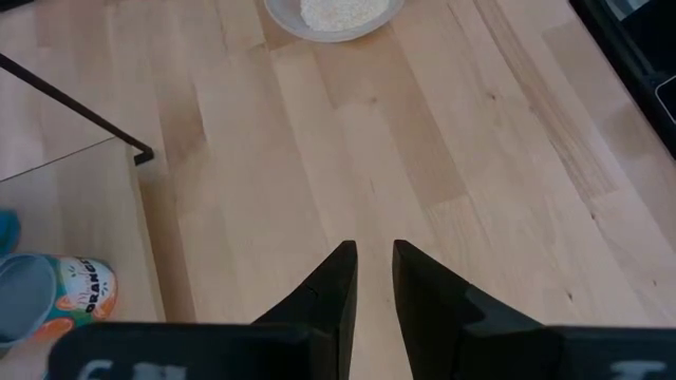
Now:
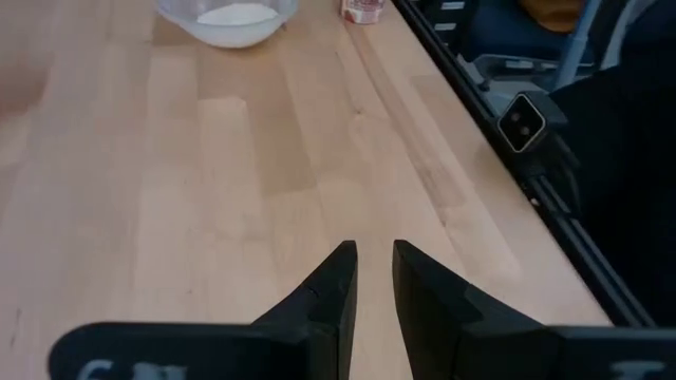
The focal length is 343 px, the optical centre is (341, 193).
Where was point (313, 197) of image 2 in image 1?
[466, 204]
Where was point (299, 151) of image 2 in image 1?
[443, 154]
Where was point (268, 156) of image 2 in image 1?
[416, 165]
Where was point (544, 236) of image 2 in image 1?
out of view
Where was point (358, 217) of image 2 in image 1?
[511, 219]
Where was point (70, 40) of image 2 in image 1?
[196, 59]
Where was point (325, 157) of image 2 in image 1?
[469, 158]
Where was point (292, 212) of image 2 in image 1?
[450, 221]
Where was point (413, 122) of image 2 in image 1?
[552, 98]
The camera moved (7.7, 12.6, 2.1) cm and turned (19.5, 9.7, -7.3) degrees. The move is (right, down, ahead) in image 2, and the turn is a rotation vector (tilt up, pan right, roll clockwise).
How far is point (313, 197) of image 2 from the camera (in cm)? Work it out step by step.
In image 1: (466, 204)
Lens distortion: small
With the camera's turn undone = (466, 204) rotated by (-19.5, -9.7, 7.3) degrees = (400, 337)
Parallax in y = 337 - 197 = 140 px
Pixels from centre = 337 - 193 = 144 px
Depth = (focal length * move down - pixels from centre * move ahead) / parallax = (343 * 12.6 - 144 * 2.1) / 140 = (4321.8 - 302.4) / 140 = 4019.4 / 140 = 28.7 cm
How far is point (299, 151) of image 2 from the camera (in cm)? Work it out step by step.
In image 1: (443, 154)
Lens distortion: small
With the camera's turn undone = (443, 154) rotated by (-19.5, -9.7, 7.3) degrees = (380, 281)
Parallax in y = 281 - 151 = 130 px
Pixels from centre = 281 - 193 = 88 px
Depth = (focal length * move down - pixels from centre * move ahead) / parallax = (343 * 12.6 - 88 * 2.1) / 130 = (4321.8 - 184.8) / 130 = 4137 / 130 = 31.8 cm
